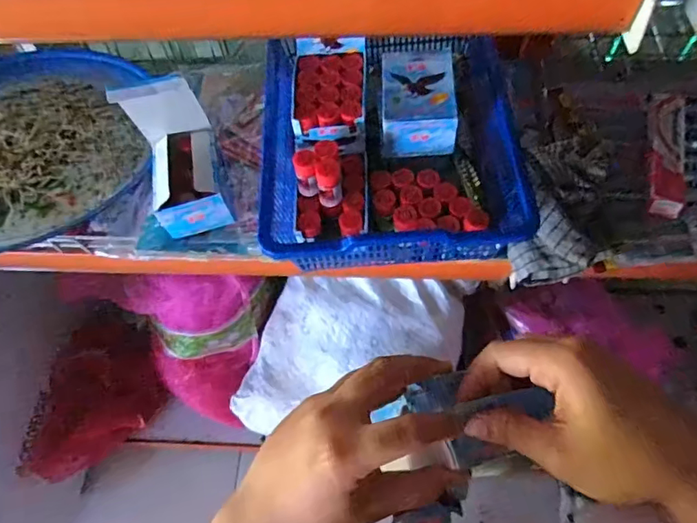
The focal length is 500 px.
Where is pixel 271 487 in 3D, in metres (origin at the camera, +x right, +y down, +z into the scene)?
(-0.043, 0.126, 0.281)

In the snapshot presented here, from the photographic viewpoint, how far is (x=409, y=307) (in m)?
0.922

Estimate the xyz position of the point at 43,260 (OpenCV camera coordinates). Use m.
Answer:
(-0.376, -0.001, 0.625)

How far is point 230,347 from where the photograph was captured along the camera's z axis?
1.023 m

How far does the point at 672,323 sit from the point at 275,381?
0.899 m

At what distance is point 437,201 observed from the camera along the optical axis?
526mm

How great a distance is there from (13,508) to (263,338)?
63.5 centimetres

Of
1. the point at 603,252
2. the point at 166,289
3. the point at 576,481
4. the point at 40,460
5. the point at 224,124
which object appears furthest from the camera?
the point at 40,460

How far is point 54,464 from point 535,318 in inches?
43.14

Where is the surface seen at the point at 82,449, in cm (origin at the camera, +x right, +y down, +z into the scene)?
(-61.3, 43.2, 116.5)

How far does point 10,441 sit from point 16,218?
64.8 cm

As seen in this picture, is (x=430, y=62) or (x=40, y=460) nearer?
(x=430, y=62)

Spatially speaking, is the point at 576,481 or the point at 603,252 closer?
the point at 576,481

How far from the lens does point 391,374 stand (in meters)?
0.287

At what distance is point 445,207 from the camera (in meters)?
0.522

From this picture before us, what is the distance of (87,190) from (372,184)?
0.376 metres

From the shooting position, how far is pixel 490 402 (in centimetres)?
29.5

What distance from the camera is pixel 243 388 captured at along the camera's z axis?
1.028 meters

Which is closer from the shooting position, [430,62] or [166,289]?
[430,62]

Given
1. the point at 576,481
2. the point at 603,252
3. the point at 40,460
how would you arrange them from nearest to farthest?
the point at 576,481
the point at 603,252
the point at 40,460

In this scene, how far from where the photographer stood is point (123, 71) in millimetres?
760

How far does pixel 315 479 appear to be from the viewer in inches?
10.20

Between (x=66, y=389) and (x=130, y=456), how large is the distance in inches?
10.02
